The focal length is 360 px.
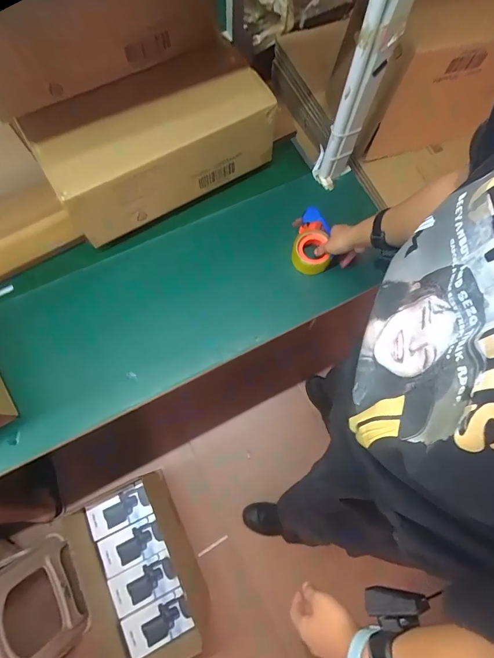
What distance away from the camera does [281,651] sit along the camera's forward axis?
3.702 ft

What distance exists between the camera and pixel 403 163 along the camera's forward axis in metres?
1.00

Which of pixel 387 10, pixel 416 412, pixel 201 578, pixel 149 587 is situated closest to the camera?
pixel 416 412

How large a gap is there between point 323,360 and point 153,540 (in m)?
0.86

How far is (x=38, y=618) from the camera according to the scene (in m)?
1.09

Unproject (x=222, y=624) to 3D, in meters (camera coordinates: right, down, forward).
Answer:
(-0.079, 0.949, 1.153)

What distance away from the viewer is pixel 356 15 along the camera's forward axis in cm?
81.5

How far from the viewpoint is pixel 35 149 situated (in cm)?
64.0

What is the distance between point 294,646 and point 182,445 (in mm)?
722

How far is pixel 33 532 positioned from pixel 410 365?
4.768 feet

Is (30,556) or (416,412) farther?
(30,556)

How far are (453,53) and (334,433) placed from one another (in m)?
0.83

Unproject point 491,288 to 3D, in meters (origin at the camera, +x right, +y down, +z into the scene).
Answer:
(0.186, -0.031, 0.273)

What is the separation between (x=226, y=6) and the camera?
40.00 inches

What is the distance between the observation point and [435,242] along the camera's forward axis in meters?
0.36

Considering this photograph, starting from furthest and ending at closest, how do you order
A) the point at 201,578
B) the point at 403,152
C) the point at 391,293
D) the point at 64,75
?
1. the point at 201,578
2. the point at 403,152
3. the point at 64,75
4. the point at 391,293

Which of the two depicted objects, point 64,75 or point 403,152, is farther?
point 403,152

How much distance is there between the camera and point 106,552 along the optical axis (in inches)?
43.91

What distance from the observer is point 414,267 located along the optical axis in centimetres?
39.0

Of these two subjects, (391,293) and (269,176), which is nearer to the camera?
(391,293)

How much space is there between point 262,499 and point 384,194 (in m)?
1.13

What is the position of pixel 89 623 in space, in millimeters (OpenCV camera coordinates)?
(-500, 936, 1142)

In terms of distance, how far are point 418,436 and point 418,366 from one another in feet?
0.23
